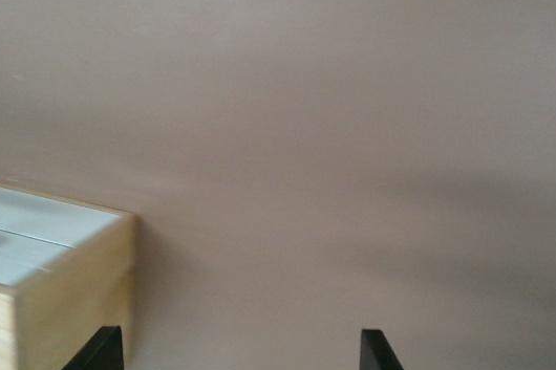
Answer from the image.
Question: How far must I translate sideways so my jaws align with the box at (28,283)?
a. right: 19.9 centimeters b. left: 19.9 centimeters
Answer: b. left: 19.9 centimeters

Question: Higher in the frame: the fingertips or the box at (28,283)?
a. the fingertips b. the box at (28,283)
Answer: b. the box at (28,283)

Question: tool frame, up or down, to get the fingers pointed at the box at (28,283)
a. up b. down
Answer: b. down

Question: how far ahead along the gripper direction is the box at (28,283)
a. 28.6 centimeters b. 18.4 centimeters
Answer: b. 18.4 centimeters

